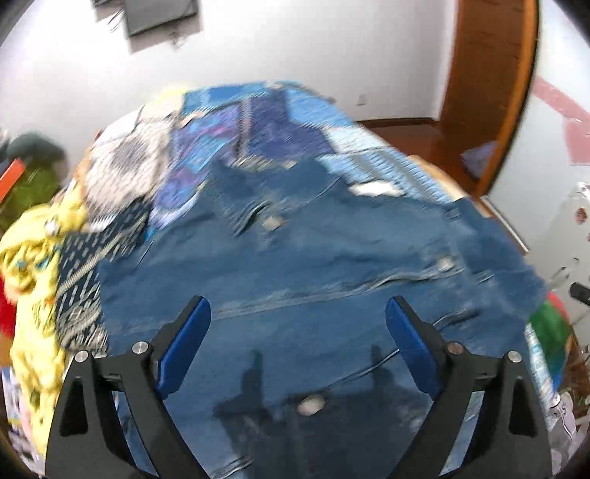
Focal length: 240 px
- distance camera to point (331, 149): 480 millimetres.
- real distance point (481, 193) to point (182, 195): 1336 millimetres.
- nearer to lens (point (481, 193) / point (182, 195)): Point (182, 195).
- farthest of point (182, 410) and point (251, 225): Point (251, 225).
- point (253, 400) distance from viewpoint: 162 millimetres.
